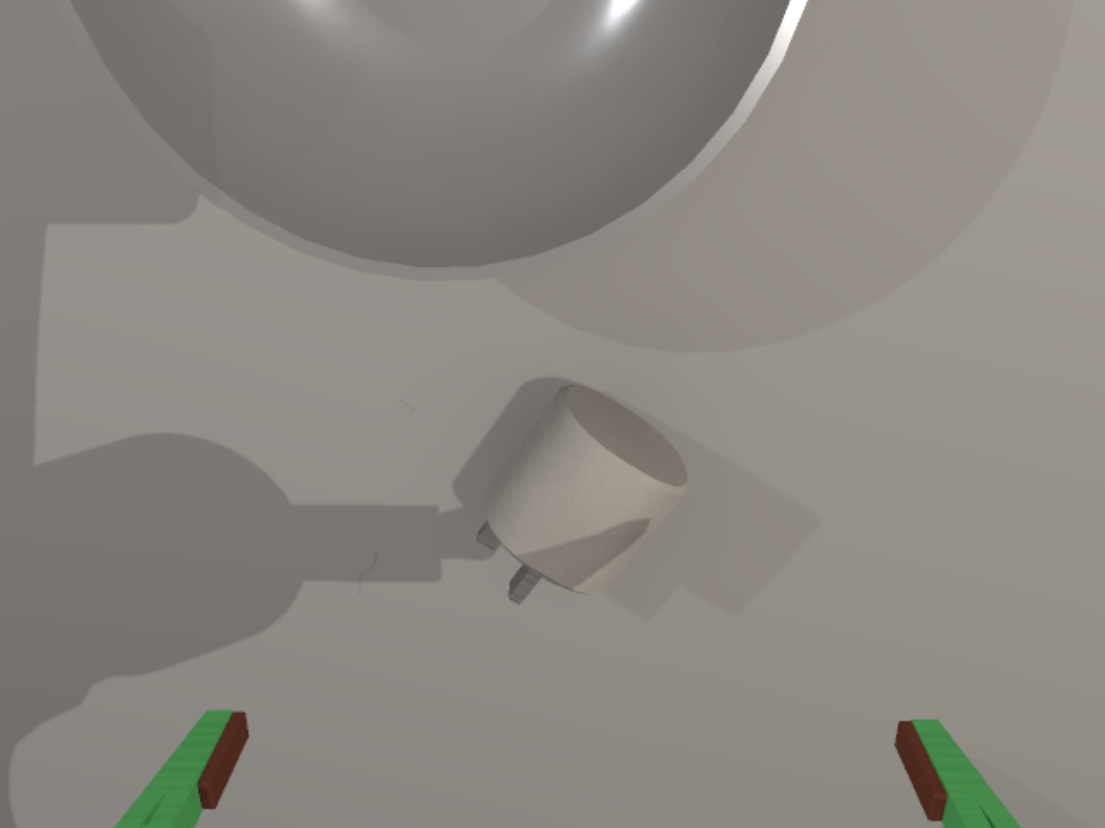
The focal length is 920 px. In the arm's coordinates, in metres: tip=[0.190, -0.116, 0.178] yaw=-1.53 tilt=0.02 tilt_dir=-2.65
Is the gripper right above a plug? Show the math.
Plug: pixel (582, 494)
Spot straight below the gripper: (568, 468)
Gap right in the image ≈ 0.003 m
Gap up in the image ≈ -0.006 m
Image right, in the arm's axes = (cos(yaw), sin(yaw)) = (cos(-1.53), sin(-1.53)) = (0.041, -0.999)
Image up, in the arm's axes = (-sin(yaw), cos(yaw)) = (0.999, 0.041)
Move = gap right × image right + gap up × image up = 0.003 × (0.041, -0.999) + (-0.006) × (0.999, 0.041) = (-0.006, -0.003) m
New position = tip + move = (0.190, -0.116) + (-0.006, -0.003) = (0.184, -0.119) m
Length of the move = √((-0.006)² + (-0.003)²) = 0.007 m
Lined up (within 0.02 m)? 0.007 < 0.02, so yes
